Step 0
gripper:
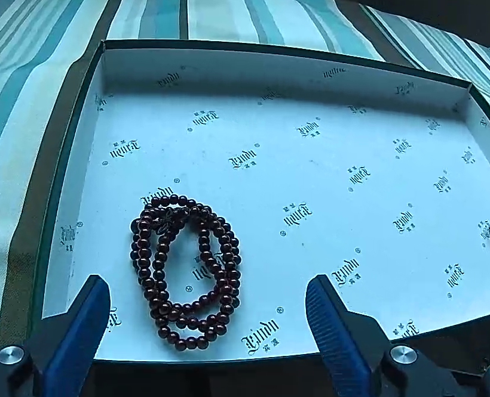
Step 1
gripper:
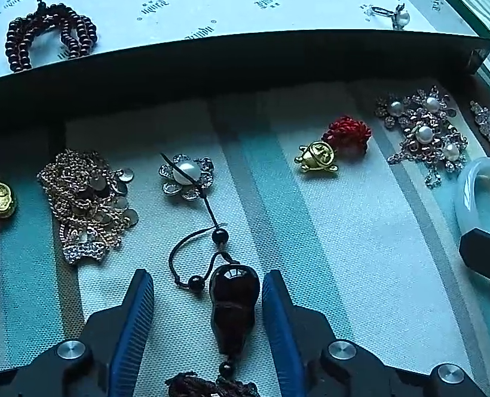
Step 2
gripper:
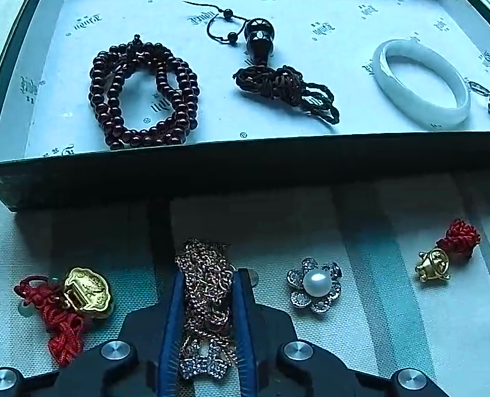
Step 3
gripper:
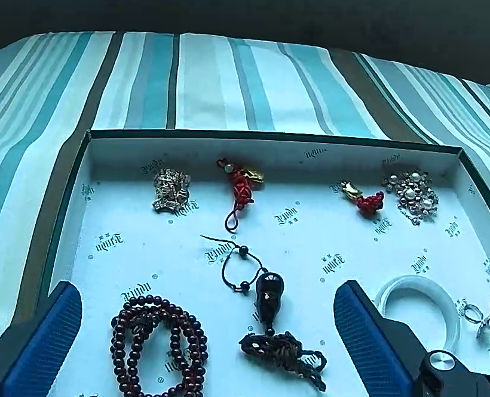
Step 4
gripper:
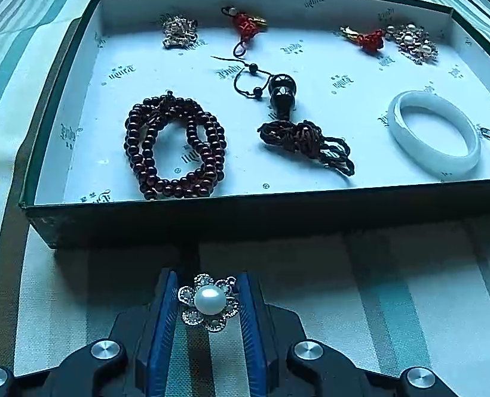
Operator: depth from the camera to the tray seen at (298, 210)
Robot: 5.7 inches or so.
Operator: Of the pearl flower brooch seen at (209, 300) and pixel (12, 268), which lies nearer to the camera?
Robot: That would be the pearl flower brooch seen at (209, 300).
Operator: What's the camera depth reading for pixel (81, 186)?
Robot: Roughly 6.7 inches from the viewpoint.
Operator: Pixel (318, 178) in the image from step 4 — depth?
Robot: Estimated at 7.4 inches.
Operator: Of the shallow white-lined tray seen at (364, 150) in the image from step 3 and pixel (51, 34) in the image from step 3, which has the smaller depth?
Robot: the shallow white-lined tray seen at (364, 150) in the image from step 3
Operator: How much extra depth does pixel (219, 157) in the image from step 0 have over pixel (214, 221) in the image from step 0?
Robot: 1.7 inches.
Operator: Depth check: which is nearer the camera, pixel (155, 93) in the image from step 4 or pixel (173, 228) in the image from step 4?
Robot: That would be pixel (173, 228) in the image from step 4.
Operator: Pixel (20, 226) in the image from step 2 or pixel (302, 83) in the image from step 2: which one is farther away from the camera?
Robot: Pixel (302, 83) in the image from step 2 is the farther one.
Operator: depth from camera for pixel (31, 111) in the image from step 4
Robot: The camera is 8.0 inches from pixel (31, 111) in the image from step 4.
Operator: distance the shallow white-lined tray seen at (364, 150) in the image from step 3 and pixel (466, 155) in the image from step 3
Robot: About 4.2 inches apart.
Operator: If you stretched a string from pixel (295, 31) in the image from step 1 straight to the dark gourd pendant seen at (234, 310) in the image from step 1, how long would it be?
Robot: 4.5 inches
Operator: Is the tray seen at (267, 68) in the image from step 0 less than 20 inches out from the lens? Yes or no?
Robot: Yes.
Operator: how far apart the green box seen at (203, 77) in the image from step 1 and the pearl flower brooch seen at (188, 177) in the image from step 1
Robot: Looks like 1.9 inches.
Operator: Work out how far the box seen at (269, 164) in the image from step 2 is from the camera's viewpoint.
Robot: Estimated at 5.2 inches.
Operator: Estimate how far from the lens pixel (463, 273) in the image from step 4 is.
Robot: It's about 6.4 inches away.
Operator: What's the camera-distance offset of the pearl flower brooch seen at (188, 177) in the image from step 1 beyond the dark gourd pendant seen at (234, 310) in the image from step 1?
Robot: About 1.1 inches further away.
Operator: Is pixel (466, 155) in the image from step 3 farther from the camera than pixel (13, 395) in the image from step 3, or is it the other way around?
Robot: Farther: pixel (466, 155) in the image from step 3
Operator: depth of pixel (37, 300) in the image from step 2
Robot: Roughly 4.3 inches from the viewpoint.
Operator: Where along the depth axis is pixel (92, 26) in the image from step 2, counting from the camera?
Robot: The camera is 7.6 inches from pixel (92, 26) in the image from step 2.
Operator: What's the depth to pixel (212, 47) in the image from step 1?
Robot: Somewhere near 5.5 inches.
